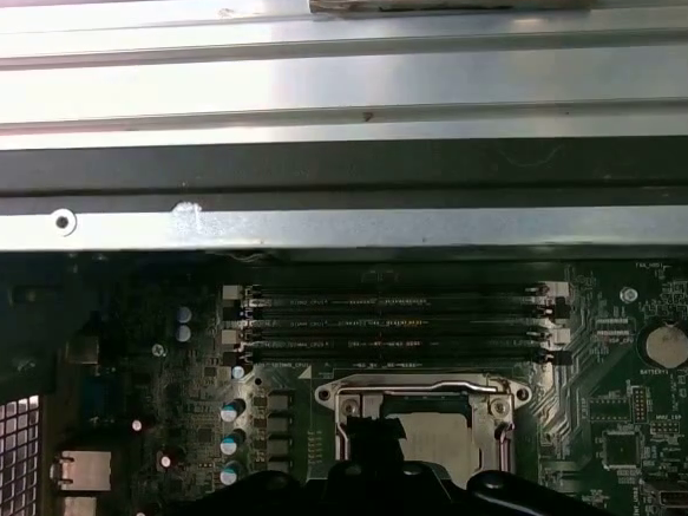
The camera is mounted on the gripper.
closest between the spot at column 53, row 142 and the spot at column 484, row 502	spot at column 484, row 502
